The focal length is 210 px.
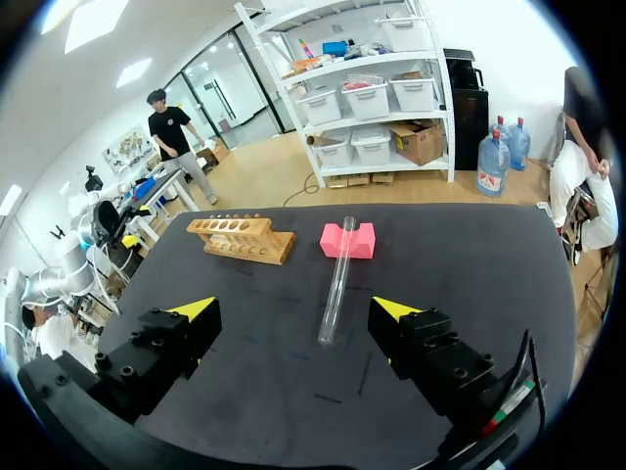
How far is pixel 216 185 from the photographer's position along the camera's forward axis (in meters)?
3.04

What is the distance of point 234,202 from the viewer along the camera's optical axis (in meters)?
2.39

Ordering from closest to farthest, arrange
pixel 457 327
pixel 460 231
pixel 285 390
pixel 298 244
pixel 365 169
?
pixel 457 327 < pixel 285 390 < pixel 460 231 < pixel 298 244 < pixel 365 169

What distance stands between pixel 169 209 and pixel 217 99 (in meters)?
2.63

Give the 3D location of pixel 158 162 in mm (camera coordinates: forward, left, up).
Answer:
(3505, 3021, 1409)

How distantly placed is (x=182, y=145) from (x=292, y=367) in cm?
230.5

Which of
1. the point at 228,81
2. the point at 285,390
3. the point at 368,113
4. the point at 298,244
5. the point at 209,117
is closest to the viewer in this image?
the point at 285,390

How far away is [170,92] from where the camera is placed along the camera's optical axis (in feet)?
10.96

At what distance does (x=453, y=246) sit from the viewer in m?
0.26

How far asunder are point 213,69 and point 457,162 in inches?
172.58

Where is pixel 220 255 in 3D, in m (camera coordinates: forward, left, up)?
(0.456, 0.186, -0.063)

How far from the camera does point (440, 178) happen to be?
1.35 meters

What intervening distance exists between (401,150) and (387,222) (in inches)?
54.20

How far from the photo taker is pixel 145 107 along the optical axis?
122.70 inches

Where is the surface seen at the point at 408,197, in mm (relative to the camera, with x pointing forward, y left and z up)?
(1377, -799, 228)

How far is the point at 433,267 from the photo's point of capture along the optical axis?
254 mm

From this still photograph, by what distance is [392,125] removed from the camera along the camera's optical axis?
1.27 meters

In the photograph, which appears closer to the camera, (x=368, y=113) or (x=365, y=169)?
(x=368, y=113)

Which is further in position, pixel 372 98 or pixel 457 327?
pixel 372 98

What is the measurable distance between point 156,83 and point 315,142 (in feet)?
15.77

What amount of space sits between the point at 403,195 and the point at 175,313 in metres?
1.60

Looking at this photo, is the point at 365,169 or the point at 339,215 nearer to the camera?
the point at 339,215

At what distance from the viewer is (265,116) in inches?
157.55
